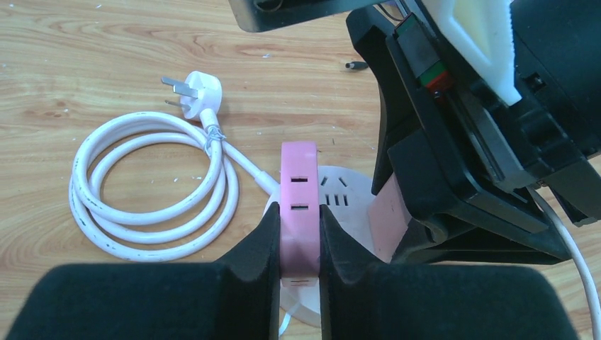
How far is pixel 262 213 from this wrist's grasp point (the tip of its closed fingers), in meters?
0.072

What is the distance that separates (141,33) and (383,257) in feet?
0.947

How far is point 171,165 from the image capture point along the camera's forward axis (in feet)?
0.715

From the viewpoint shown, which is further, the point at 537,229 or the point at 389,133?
the point at 389,133

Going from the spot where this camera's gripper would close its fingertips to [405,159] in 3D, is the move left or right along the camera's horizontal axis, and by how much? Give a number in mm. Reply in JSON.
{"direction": "right", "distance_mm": 26}

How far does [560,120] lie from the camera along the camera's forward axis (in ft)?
0.267

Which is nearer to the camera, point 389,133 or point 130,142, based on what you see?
point 389,133

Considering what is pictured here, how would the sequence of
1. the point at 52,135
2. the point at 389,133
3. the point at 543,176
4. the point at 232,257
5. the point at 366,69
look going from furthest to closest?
the point at 366,69
the point at 52,135
the point at 389,133
the point at 232,257
the point at 543,176

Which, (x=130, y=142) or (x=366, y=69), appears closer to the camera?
(x=130, y=142)

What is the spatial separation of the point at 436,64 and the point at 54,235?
0.213 m

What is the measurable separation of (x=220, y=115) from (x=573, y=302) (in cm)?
31.9

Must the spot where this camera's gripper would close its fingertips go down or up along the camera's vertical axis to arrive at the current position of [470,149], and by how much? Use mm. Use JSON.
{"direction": "up", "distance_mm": 24}

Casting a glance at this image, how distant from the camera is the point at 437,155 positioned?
0.234 ft

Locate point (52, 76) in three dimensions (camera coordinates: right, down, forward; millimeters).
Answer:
(-196, -74, 234)

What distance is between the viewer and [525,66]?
8.3cm

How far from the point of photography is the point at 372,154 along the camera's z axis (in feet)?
0.891

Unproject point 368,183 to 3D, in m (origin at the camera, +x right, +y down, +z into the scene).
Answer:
(0.043, 0.007, 0.210)

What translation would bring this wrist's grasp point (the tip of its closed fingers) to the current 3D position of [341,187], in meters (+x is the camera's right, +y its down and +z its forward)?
(0.024, -0.009, 0.054)

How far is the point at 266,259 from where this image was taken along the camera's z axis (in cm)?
8.3

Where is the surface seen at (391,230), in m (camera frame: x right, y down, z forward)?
(0.047, 0.031, 0.167)

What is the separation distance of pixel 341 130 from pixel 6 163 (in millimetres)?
240

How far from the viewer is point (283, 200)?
0.127 meters

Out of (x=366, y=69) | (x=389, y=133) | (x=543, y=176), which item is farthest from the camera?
(x=366, y=69)

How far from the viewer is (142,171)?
21.0cm

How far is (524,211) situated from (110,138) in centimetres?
23.4

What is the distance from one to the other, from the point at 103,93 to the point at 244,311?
0.834 ft

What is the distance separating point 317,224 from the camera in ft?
0.400
